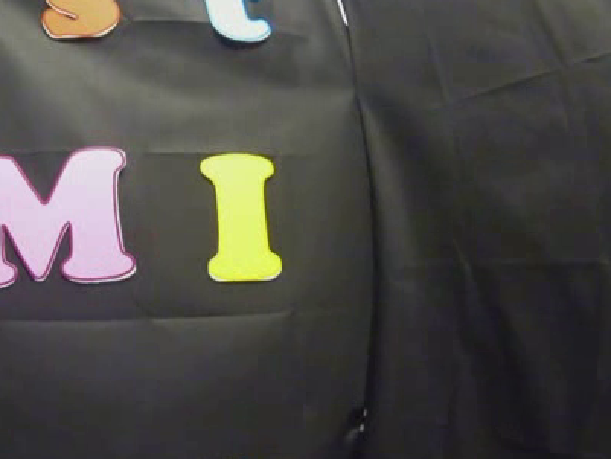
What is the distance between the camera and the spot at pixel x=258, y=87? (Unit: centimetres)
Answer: 113.9 centimetres
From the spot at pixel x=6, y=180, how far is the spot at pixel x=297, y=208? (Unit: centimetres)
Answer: 61.5 centimetres
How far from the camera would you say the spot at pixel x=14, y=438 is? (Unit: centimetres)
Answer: 73.9 centimetres
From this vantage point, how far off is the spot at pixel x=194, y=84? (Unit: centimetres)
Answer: 107.6 centimetres
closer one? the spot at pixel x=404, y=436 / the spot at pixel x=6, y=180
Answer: the spot at pixel x=6, y=180
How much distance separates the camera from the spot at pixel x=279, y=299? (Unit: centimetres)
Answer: 102.6 centimetres
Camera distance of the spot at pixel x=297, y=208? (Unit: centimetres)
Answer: 109.2 centimetres
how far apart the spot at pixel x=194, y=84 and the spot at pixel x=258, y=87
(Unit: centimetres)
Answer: 15.3 centimetres
